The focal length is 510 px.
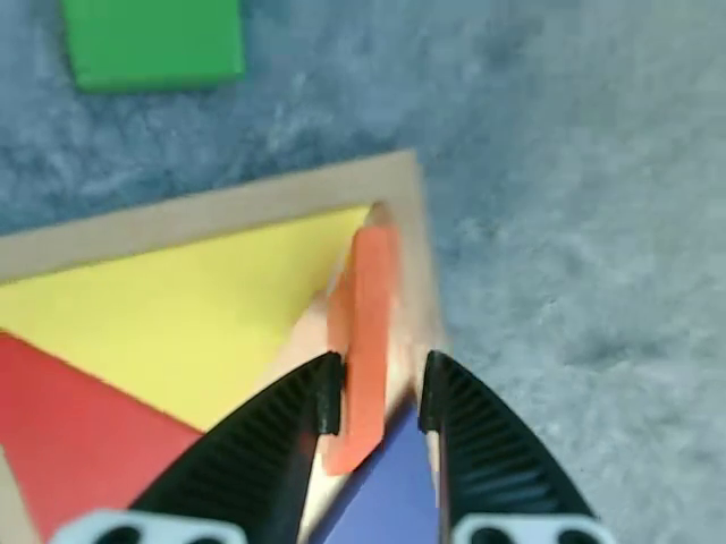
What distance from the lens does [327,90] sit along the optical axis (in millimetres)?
125

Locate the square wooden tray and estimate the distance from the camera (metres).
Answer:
(228, 204), 0.119 metres

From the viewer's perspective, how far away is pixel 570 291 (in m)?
0.150

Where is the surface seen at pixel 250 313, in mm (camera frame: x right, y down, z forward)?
(-31, 10, 125)

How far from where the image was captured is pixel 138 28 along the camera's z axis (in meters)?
0.108

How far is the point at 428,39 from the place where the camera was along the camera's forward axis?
0.127m

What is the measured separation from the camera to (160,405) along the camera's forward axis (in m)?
0.125

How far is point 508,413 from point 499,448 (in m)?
0.012

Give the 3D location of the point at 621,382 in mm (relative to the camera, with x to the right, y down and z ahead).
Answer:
(76, 34, 160)

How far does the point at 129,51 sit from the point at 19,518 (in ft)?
0.378

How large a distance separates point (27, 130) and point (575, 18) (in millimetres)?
136

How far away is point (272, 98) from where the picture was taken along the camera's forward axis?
0.405 feet

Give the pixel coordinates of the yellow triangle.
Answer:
(170, 305)

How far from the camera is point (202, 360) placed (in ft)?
0.410

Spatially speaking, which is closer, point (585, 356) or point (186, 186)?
point (186, 186)

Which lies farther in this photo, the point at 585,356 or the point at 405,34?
the point at 585,356

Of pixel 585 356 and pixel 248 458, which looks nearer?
pixel 248 458

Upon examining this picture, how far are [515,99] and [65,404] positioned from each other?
134 millimetres

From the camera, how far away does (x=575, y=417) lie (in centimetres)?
15.9
